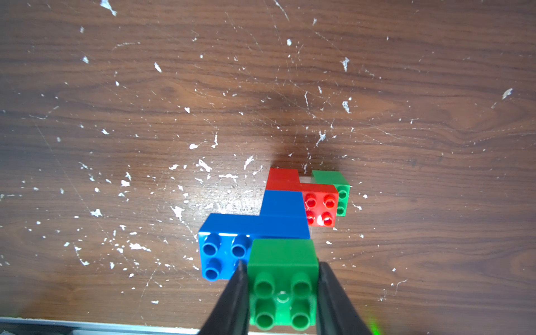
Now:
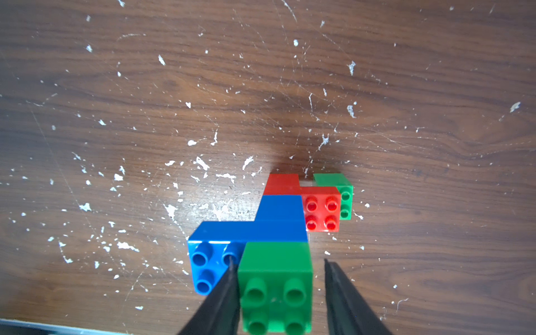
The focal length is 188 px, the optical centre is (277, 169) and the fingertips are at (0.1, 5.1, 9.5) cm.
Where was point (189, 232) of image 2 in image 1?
[197, 230]
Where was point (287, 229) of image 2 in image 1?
[290, 223]
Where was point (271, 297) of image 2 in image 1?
[279, 290]
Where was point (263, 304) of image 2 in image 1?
[271, 297]
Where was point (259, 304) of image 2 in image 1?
[267, 297]
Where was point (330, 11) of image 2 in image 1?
[322, 8]
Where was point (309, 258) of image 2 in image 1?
[313, 251]
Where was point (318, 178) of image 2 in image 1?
[316, 175]
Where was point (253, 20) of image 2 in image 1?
[246, 22]
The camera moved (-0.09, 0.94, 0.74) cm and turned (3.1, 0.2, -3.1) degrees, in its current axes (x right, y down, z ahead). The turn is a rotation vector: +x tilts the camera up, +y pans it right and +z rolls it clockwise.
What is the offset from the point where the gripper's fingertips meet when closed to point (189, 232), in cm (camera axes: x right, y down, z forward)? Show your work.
In image 1: (197, 230)
Lens distortion: small
Without the rotation = (197, 230) rotated by (-3.1, -0.2, 3.1) degrees = (191, 237)
Parallax in y = 237 - 232 = 5 px, too small to triangulate
Depth ≈ 23.2 cm
Right of the camera ≈ -10.8 cm
Down from the camera ≈ 7.4 cm
Offset = (right, down, depth) - fingertips = (-10.8, 7.4, 23.2) - (0.1, 5.1, 9.5) = (-10.9, 2.3, 13.7) cm
Between the fingers? no
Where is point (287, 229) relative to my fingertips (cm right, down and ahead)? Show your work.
In image 1: (290, 223)
Lens distortion: small
Without the rotation = (290, 223) rotated by (-3.1, -0.2, 3.1) degrees = (286, 235)
Parallax in y = 235 - 229 = 6 px, too small to triangulate
Depth ≈ 10.3 cm
Right of the camera ≈ 0.5 cm
Down from the camera ≈ 3.1 cm
Offset = (right, down, depth) - fingertips = (0.5, 3.1, 10.3) - (0.1, 5.1, 9.5) = (0.4, -2.0, 0.8) cm
Between the fingers? no
